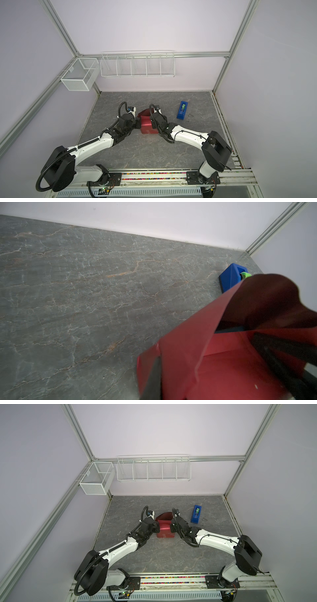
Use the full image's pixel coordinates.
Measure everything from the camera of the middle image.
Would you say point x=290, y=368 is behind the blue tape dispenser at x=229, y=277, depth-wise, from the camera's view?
no
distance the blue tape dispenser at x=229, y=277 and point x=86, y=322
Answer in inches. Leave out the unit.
16.6
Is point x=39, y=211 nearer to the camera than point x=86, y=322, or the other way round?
point x=86, y=322
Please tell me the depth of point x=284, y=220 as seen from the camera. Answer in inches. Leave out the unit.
20.2
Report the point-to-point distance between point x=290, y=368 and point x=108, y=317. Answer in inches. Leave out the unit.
10.9
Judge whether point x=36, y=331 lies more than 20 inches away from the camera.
no
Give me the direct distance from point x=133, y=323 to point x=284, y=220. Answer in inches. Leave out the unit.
31.0
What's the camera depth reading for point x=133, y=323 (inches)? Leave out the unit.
9.9
